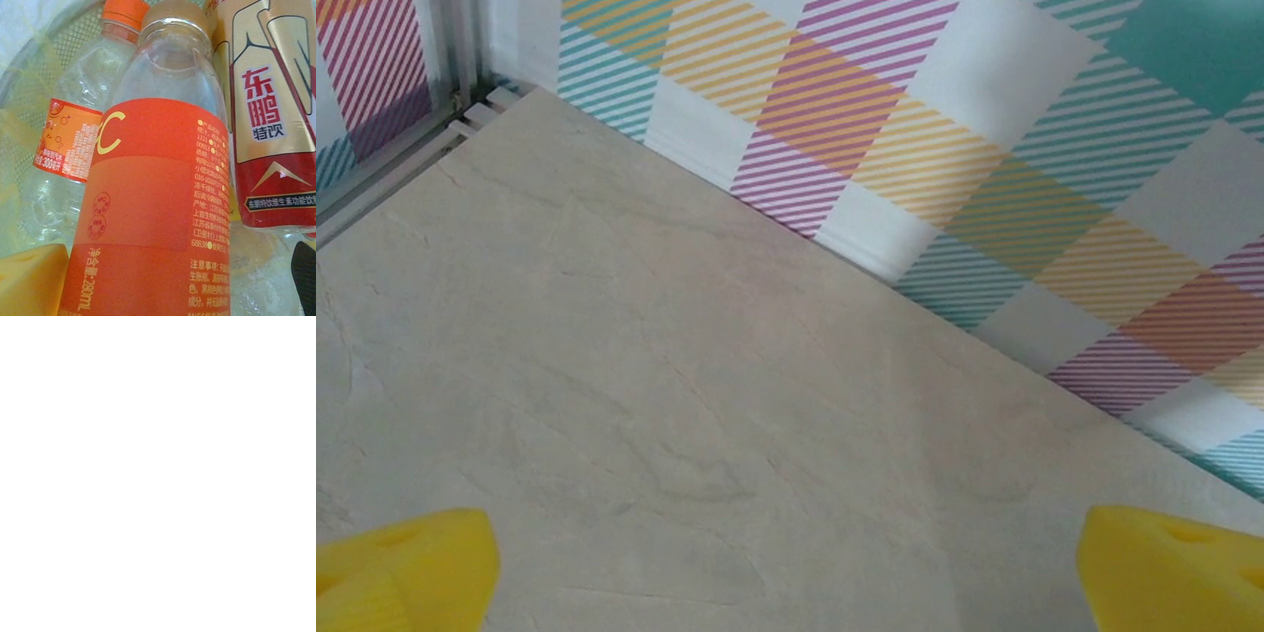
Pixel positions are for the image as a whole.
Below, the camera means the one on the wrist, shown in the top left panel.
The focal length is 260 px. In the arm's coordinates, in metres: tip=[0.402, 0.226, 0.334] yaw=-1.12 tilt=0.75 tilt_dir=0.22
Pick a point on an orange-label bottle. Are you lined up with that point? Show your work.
Orange-label bottle: at (153, 197)
Where the gripper would land if it went straight down: (181, 256)
Error right in the image ≈ -0.011 m
Error up in the image ≈ 0.019 m
Image right, in the arm's axes = (cos(yaw), sin(yaw)) = (cos(-1.12), sin(-1.12)) = (0.436, -0.900)
Image up, in the arm's axes = (-sin(yaw), cos(yaw)) = (0.900, 0.436)
Move = error right × image right + error up × image up = -0.011 × (0.436, -0.900) + 0.019 × (0.900, 0.436) = (0.012, 0.018) m
Target = tip + move = (0.402, 0.226) + (0.012, 0.018) = (0.414, 0.244) m
Length of the move = √(0.012² + 0.018²) = 0.022 m
Lined up (within 0.02 m)? 0.022 ≥ 0.02, so no
